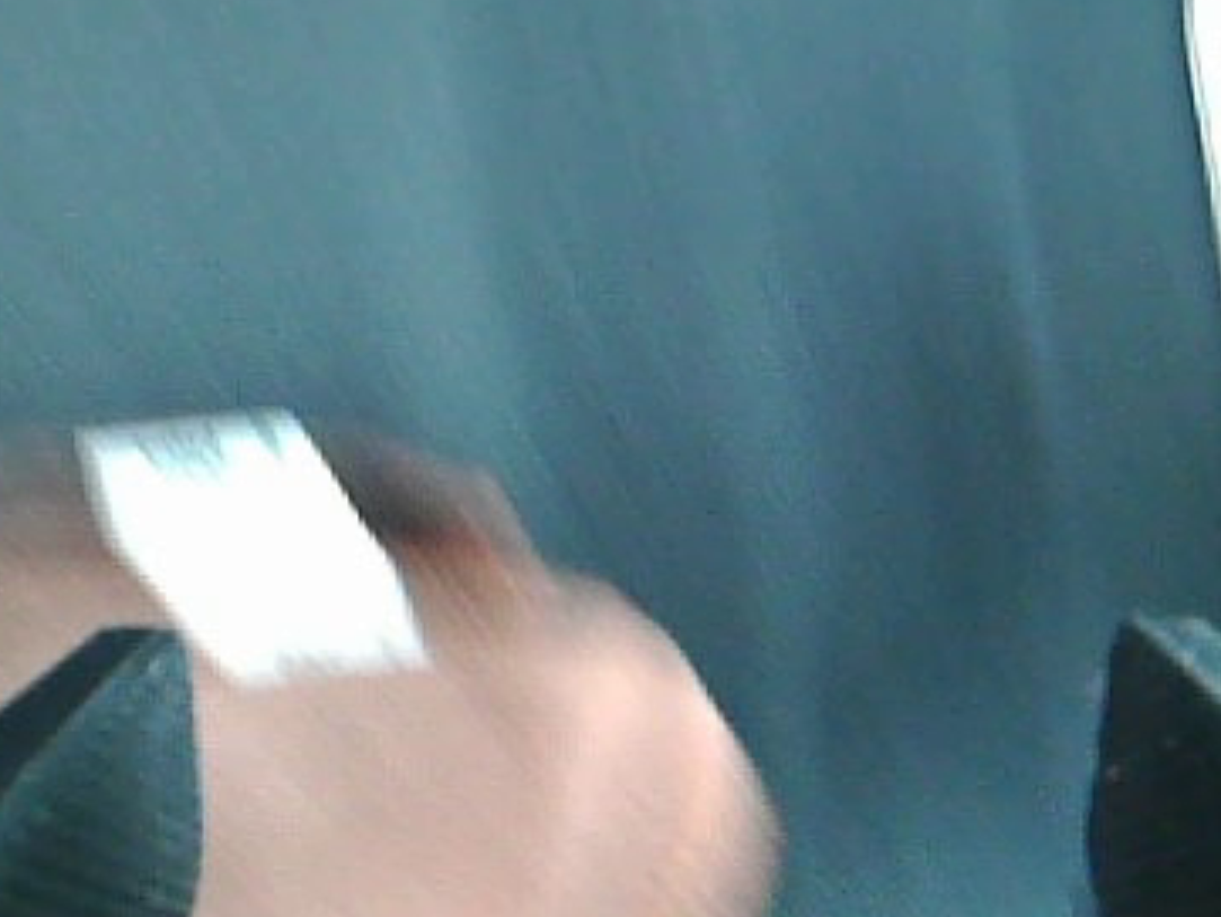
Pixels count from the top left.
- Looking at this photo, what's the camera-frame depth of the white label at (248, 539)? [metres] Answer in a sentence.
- From the viewpoint of this photo, the white label at (248, 539) is 0.247 metres away.
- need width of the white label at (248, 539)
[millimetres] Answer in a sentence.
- In reality, the white label at (248, 539) is 33 millimetres wide.
